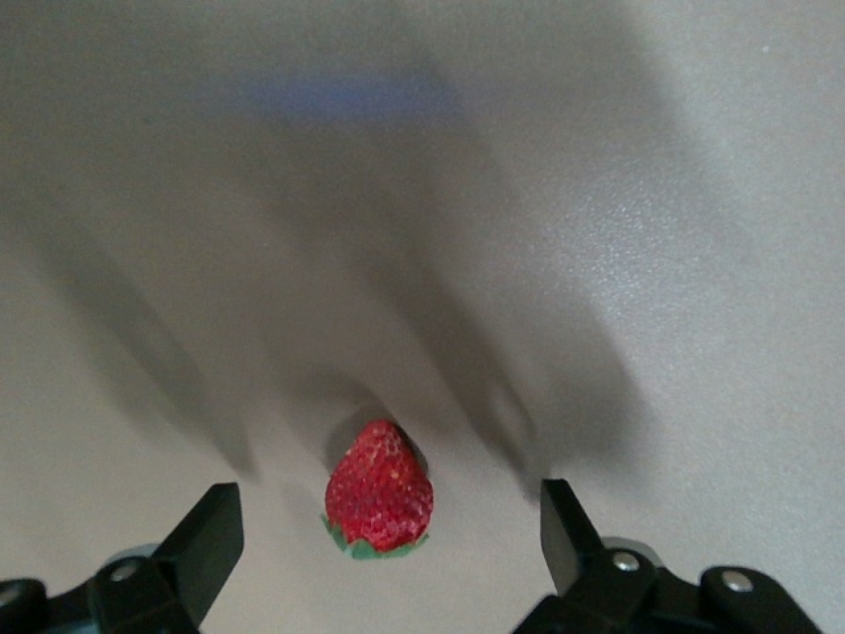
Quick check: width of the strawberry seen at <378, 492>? Roughly 30 millimeters
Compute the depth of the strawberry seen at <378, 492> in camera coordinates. Roughly 139 millimeters
